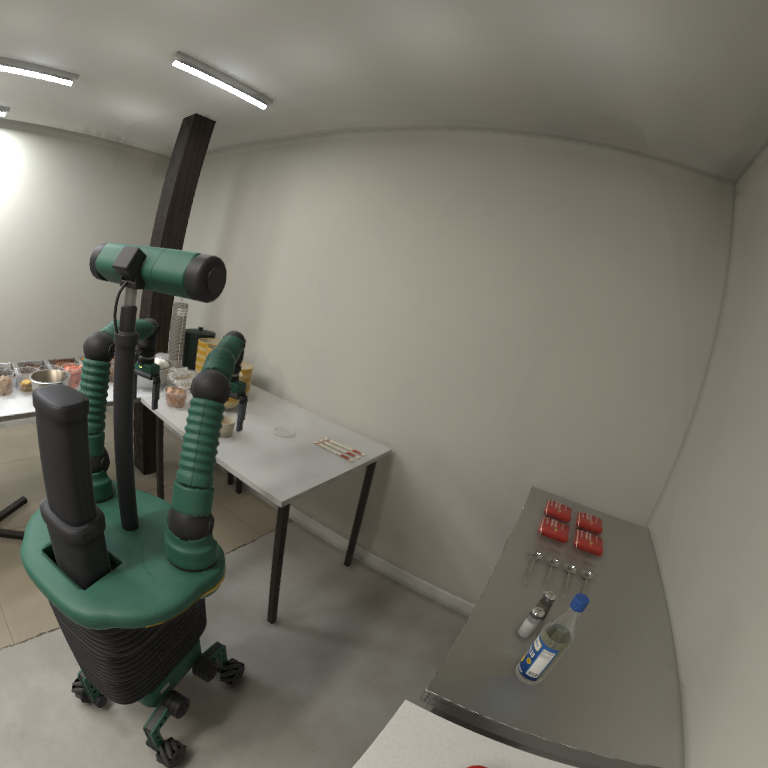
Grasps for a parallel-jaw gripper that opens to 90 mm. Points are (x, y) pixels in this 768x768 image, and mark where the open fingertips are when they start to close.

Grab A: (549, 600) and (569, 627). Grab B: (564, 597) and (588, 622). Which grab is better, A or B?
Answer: B

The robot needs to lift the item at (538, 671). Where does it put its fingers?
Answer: [[562, 598], [582, 624]]

